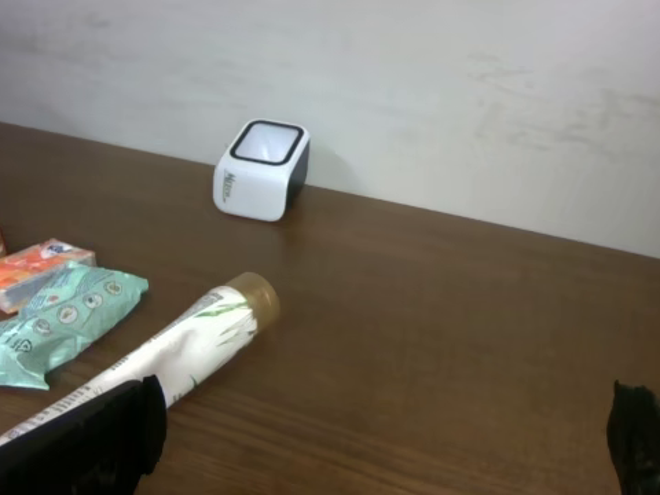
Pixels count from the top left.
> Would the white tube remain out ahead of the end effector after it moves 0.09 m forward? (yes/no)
yes
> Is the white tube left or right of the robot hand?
left
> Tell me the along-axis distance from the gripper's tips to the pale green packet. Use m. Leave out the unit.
0.119
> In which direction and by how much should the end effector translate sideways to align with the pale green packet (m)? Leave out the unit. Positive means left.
0.200
